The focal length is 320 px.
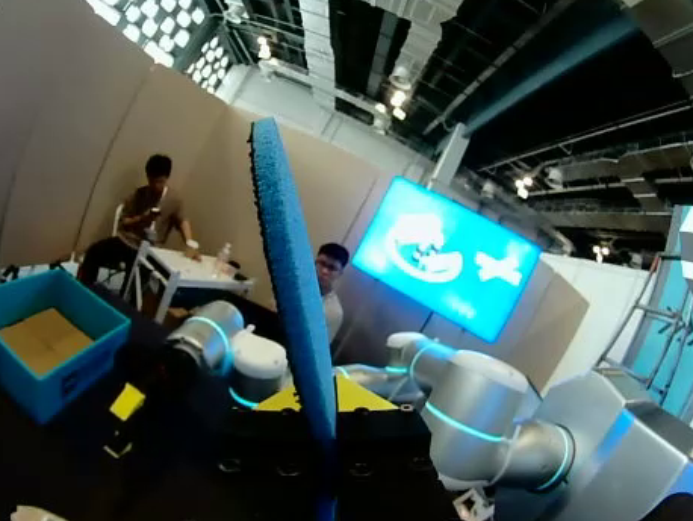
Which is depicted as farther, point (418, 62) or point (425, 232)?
point (418, 62)

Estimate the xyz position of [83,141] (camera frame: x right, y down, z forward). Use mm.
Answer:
(-1779, -806, 1522)

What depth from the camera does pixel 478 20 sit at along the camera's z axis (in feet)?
11.341

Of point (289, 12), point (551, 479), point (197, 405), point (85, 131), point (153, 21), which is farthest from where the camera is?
point (289, 12)

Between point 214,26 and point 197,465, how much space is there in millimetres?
7425

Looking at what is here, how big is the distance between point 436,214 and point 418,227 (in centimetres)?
14.1

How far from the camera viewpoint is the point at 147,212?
2024 millimetres

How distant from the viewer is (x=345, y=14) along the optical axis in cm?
440.9

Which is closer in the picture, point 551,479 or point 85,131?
point 551,479

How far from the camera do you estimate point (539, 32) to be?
3038mm

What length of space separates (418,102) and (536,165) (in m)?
2.998

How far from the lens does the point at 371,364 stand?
217.6 centimetres

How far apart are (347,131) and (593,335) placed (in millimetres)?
6728

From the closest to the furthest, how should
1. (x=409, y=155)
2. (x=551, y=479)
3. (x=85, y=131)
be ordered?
(x=551, y=479) → (x=85, y=131) → (x=409, y=155)

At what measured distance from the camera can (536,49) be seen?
10.833 ft

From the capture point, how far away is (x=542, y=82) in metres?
3.312

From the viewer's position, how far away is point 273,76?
6.800 meters

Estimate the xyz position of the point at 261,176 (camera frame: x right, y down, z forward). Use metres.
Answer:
(-0.020, -0.020, 0.073)

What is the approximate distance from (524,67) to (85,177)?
18.197ft

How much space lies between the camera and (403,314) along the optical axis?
213.7cm

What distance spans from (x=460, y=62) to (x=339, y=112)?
337.0cm

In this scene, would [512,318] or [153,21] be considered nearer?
[512,318]

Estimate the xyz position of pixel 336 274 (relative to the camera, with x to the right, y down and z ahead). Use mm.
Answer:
(-59, 87, 1937)
